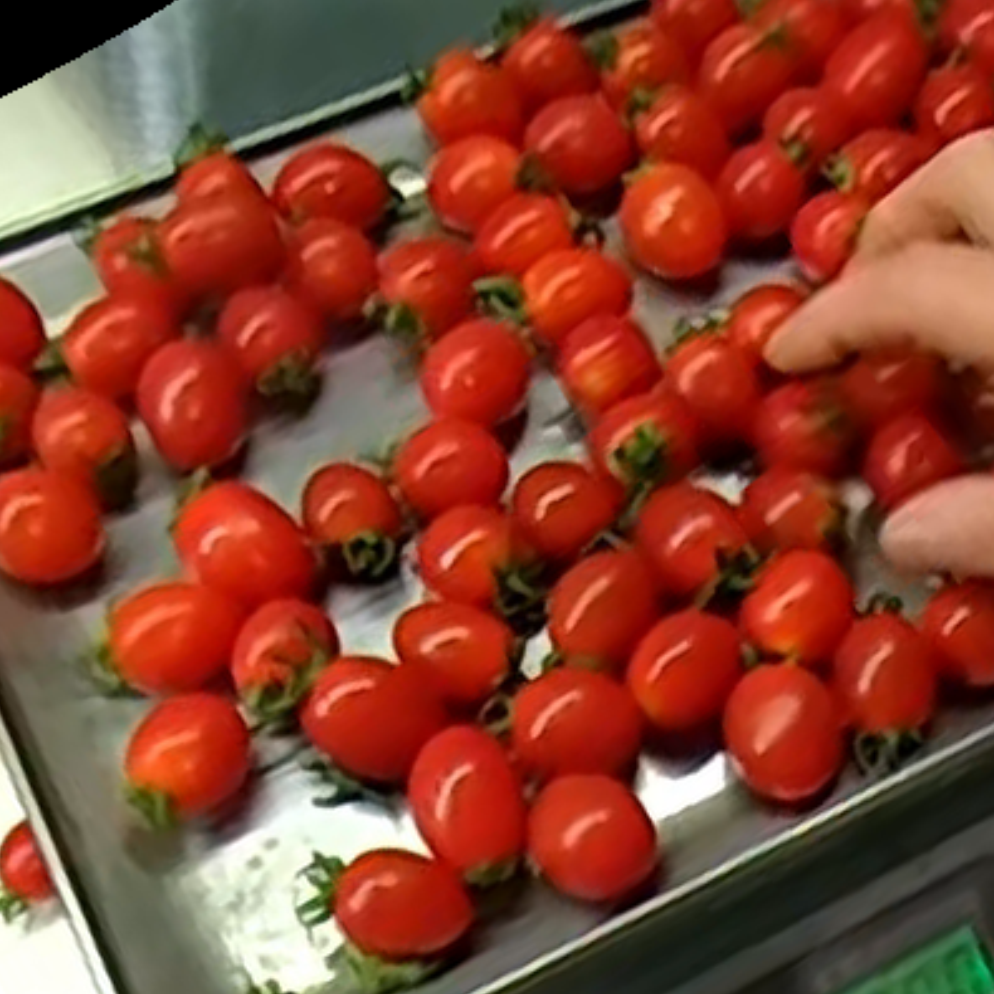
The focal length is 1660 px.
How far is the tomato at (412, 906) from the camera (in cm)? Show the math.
Endpoints: (332, 909), (475, 909)
Physical size ≈ 2.8 cm
Size in pixels = 475 − 332 = 143 px
Distance = focal length × physical size ÷ size in pixels = 1660 × 2.8 ÷ 143 = 32.5 cm
